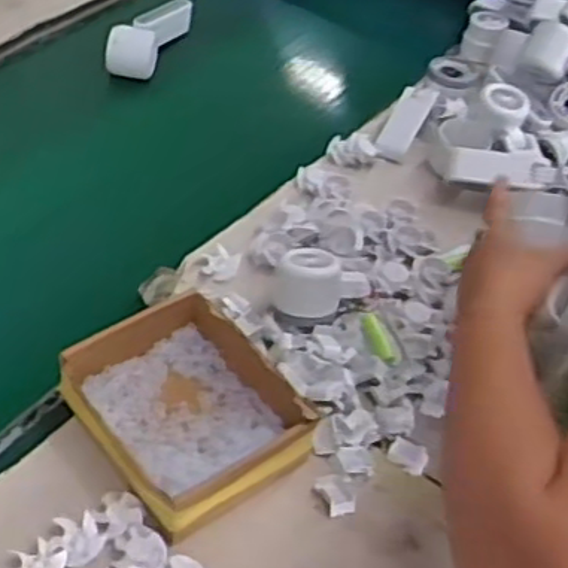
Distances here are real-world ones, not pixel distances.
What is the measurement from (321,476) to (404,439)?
0.277ft

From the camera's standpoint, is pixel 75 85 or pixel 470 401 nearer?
pixel 470 401

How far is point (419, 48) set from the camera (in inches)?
54.90

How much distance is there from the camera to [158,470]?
65.7 centimetres

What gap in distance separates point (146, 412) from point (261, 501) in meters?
0.12

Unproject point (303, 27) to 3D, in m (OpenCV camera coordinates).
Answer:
(0.034, -0.459, 1.543)

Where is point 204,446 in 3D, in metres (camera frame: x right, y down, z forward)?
(-0.063, 0.129, 0.673)

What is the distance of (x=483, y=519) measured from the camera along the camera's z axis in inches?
21.11

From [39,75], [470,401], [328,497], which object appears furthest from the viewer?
[39,75]

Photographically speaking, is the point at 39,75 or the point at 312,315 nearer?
the point at 312,315

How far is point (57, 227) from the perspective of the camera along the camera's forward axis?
93.0cm

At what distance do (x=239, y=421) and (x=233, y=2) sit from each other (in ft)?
3.65

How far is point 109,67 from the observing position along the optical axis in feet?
3.54

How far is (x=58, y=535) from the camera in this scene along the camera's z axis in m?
0.60

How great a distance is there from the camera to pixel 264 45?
1.56m

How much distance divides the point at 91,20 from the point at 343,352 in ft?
2.34

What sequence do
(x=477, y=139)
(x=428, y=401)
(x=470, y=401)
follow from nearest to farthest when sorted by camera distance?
(x=470, y=401)
(x=428, y=401)
(x=477, y=139)

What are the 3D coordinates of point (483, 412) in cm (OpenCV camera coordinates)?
(12.9, 8.3, 56.5)

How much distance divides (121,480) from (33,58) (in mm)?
681

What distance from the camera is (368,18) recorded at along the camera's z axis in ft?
4.83

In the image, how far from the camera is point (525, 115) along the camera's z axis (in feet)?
3.39

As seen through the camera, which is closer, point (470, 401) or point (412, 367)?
point (470, 401)

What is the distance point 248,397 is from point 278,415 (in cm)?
3.9
